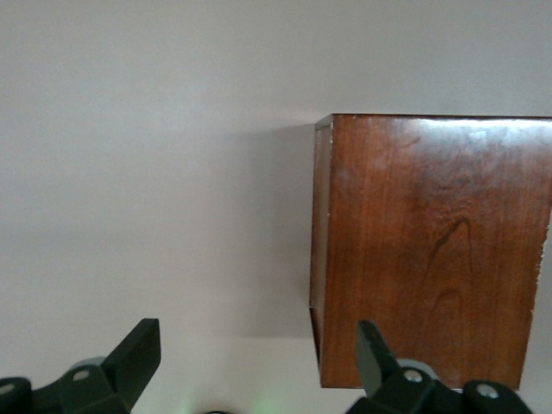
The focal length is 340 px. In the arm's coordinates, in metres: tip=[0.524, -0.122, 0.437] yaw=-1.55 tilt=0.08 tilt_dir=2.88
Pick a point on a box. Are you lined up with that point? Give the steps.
Box: at (431, 250)
Where the gripper would land: (278, 205)
Offset right in the picture ~ 0.185 m
Offset up in the picture ~ -0.025 m
Picture right, in the arm's axes = (cos(yaw), sin(yaw)) = (cos(-1.55), sin(-1.55)) = (0.021, -1.000)
Picture up, in the arm's axes = (-sin(yaw), cos(yaw)) = (1.000, 0.021)
Move = offset right * picture right + offset up * picture up = 0.185 * (0.021, -1.000) + (-0.025) * (1.000, 0.021) = (-0.021, -0.186) m
Goal = tip + move = (0.524, -0.122) + (-0.021, -0.186) = (0.503, -0.308) m
Distance to move = sqrt((-0.021)**2 + (-0.186)**2) = 0.187 m
Lined up (within 0.02 m)? 0.187 >= 0.02, so no
